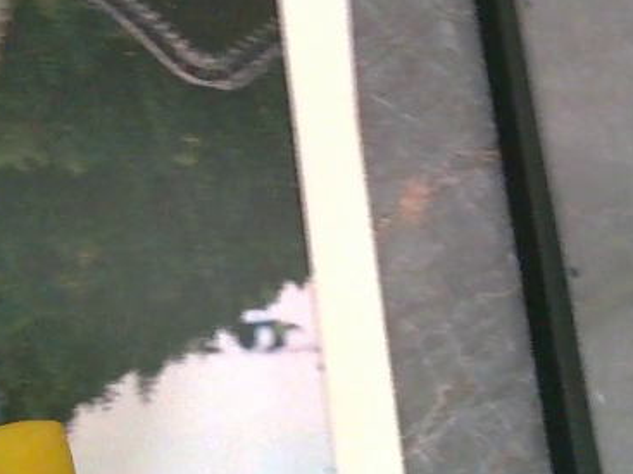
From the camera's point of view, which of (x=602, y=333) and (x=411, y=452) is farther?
(x=602, y=333)

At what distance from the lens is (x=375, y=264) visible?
0.251 meters

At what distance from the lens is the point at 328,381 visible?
0.766 feet

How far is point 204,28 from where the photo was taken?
0.780ft

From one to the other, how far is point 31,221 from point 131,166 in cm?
3.4

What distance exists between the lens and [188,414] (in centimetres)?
21.5

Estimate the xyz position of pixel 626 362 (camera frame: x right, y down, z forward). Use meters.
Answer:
(0.138, 0.056, 0.293)

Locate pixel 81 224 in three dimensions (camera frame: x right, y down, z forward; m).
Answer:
(-0.070, -0.004, 0.212)

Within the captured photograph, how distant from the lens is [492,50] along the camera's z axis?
0.933 ft

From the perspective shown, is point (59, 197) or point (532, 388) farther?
point (532, 388)

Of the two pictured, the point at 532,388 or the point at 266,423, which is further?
the point at 532,388

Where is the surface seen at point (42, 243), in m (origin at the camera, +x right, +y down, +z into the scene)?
(-0.080, 0.002, 0.207)

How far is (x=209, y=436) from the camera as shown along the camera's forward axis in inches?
8.51

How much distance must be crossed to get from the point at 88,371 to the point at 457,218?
0.146m

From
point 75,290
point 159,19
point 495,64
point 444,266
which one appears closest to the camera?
point 75,290

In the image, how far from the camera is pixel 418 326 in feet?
0.833

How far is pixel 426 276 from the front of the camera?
0.259 metres

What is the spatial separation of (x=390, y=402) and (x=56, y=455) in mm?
159

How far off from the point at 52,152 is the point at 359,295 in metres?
0.110

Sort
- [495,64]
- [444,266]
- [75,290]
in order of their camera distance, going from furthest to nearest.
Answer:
[495,64]
[444,266]
[75,290]

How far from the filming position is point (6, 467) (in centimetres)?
8.6

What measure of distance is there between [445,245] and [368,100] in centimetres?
6.4

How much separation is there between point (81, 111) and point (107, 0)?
0.129 ft
